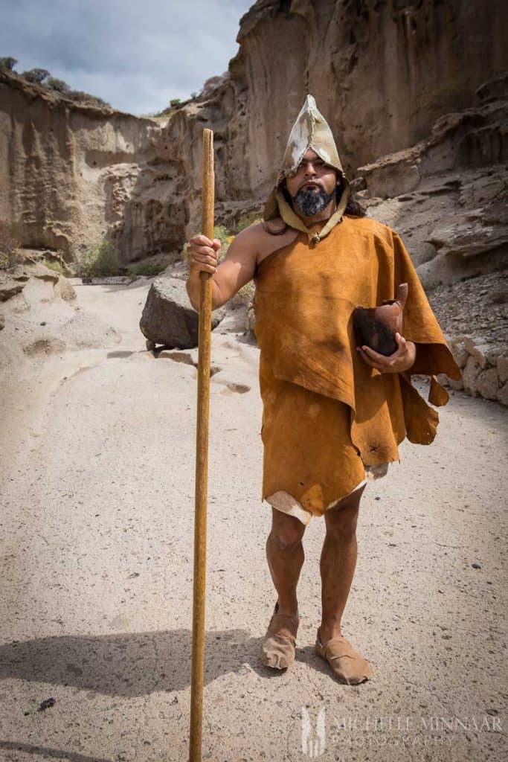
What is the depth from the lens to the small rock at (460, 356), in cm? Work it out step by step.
Edges: (453, 342), (464, 367)
Physical size across the view ~ 26.8 cm
Size in the image = sqrt((464 - 453)**2 + (367 - 342)**2) = 27 px
Focal length ~ 530 px
Distance = focal length * physical size / size in the image = 530 * 26.8 / 27 = 526.1 cm
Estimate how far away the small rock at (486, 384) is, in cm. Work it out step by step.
Edges: (489, 368), (489, 400)
Physical size across the view ~ 28.7 cm
Size in the image = 400 - 368 = 32 px
Distance = focal length * physical size / size in the image = 530 * 28.7 / 32 = 475.3 cm
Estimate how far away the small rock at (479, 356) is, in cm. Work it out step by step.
Edges: (473, 344), (487, 365)
Physical size across the view ~ 22.5 cm
Size in the image = sqrt((487 - 473)**2 + (365 - 344)**2) = 25 px
Distance = focal length * physical size / size in the image = 530 * 22.5 / 25 = 477.0 cm
